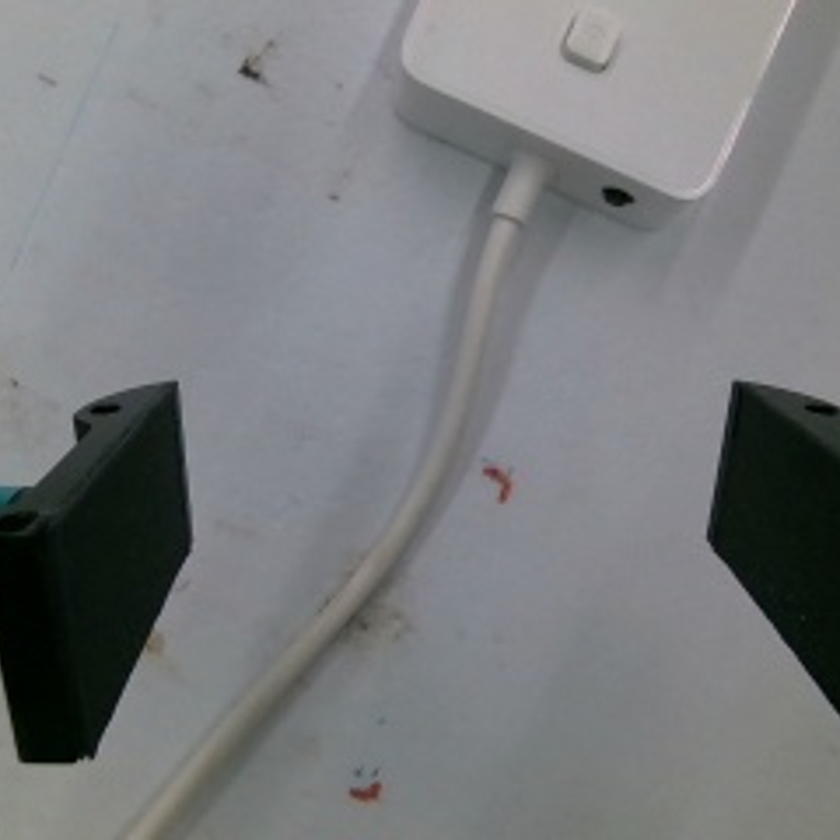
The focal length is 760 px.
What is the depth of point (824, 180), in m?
0.22
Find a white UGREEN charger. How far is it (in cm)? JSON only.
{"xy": [610, 82], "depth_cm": 18.7}
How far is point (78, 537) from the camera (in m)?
0.07
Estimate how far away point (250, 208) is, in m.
0.21
